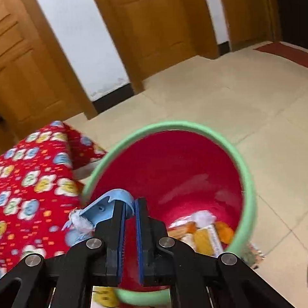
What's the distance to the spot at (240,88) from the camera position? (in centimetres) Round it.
roughly 128 cm

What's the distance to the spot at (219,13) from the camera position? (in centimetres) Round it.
roughly 148 cm

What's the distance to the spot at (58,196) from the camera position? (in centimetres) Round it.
roughly 24 cm

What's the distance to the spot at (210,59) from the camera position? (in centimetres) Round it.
roughly 175 cm

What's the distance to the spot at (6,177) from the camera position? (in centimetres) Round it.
roughly 32 cm

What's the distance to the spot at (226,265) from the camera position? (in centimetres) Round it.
roughly 6 cm

